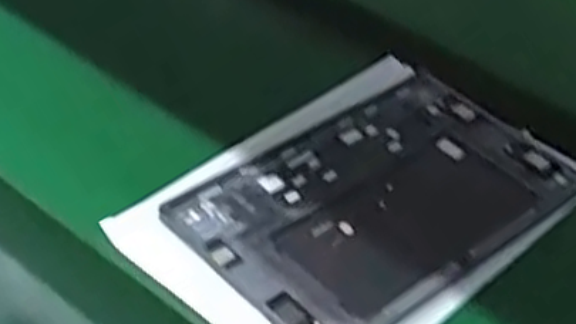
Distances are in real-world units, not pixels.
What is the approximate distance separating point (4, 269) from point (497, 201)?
322 mm

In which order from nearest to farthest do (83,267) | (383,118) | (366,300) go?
1. (366,300)
2. (83,267)
3. (383,118)

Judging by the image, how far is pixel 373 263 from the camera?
0.61 meters

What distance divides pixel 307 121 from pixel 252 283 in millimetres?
163

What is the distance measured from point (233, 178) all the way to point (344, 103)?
0.12 m

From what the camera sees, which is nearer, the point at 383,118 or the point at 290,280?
the point at 290,280

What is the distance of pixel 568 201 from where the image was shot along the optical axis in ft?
2.19

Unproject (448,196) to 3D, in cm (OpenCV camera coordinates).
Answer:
(11.1, 2.4, 66.1)

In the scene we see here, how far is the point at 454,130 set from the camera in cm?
72.2

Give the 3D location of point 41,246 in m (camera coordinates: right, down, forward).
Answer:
(-0.163, 0.057, 0.657)

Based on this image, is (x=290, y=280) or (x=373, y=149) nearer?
(x=290, y=280)

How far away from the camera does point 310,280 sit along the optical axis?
598 mm

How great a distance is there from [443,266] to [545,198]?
0.358 ft

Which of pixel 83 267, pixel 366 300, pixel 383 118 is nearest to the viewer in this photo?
pixel 366 300

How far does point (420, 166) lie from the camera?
2.265 feet

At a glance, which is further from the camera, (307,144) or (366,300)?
(307,144)

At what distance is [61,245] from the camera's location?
2.137 feet

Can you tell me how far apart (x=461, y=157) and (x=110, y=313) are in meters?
0.27

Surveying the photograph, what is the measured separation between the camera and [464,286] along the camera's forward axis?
59.8 cm

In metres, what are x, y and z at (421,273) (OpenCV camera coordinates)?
(0.084, 0.070, 0.602)

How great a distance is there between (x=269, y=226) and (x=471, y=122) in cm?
19.1

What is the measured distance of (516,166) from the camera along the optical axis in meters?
0.69

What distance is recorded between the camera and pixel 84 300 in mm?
653
